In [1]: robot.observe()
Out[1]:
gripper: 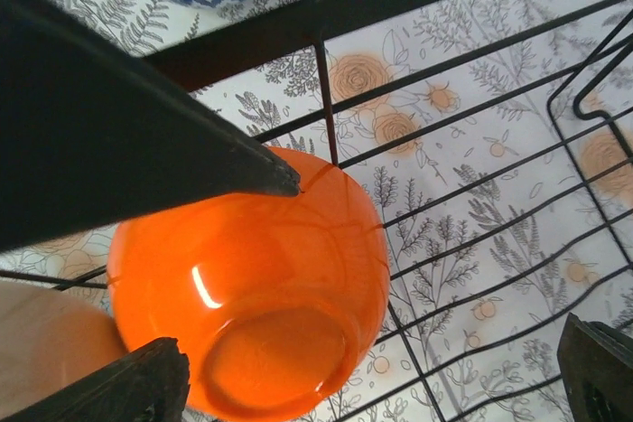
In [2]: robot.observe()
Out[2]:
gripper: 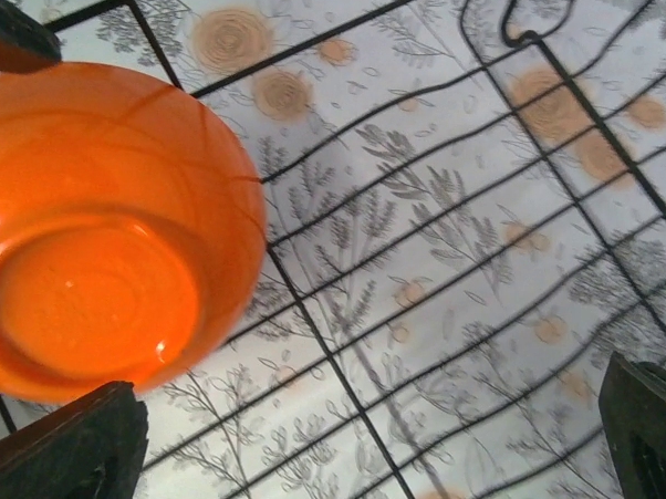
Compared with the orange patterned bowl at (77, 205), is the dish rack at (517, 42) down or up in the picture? Up
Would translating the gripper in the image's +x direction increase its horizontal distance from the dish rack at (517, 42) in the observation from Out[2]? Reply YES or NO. NO
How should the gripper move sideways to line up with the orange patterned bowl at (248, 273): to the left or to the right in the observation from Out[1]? Left
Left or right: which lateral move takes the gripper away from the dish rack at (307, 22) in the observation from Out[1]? Right
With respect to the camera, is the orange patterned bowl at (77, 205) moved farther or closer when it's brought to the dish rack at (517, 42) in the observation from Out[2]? Farther
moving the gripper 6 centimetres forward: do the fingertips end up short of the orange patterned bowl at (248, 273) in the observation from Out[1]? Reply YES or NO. NO
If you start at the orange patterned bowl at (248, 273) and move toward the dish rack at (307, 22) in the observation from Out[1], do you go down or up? Up
